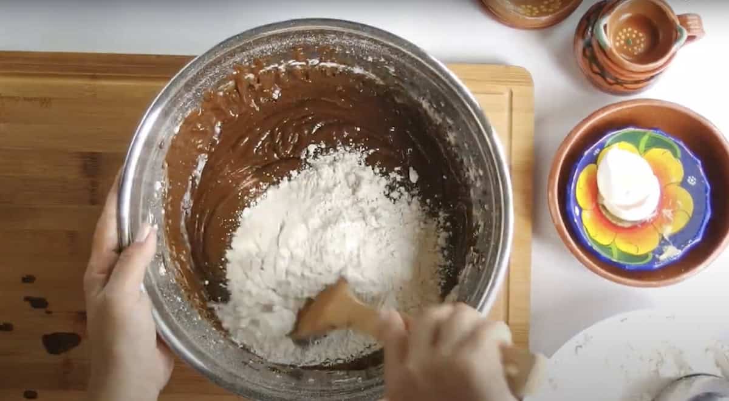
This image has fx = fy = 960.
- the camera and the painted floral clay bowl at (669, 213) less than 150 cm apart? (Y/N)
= Y
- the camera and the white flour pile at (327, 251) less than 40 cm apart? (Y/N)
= N
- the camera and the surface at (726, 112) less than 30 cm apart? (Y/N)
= N
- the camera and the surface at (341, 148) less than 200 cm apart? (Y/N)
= Y
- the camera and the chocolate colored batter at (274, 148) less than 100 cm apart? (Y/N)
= Y
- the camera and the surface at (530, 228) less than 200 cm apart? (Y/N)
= Y
